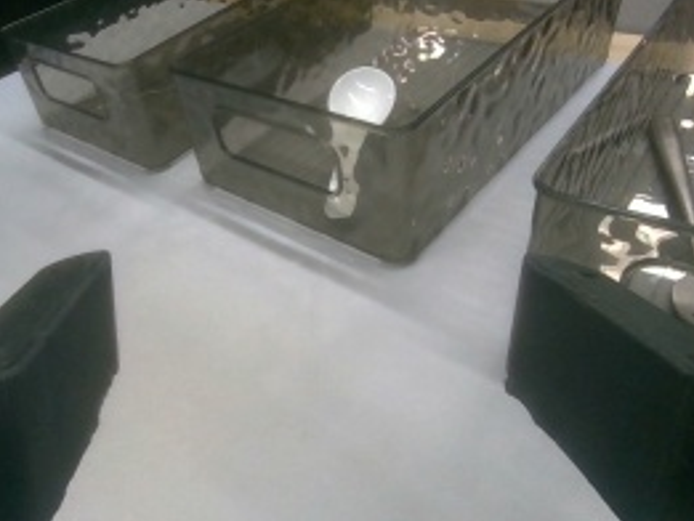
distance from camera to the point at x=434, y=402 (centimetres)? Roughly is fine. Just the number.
23
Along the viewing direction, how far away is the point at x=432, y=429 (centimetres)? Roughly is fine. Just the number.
22
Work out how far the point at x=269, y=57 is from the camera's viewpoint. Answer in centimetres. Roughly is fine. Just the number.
36
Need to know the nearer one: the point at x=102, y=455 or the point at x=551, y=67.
point at x=102, y=455
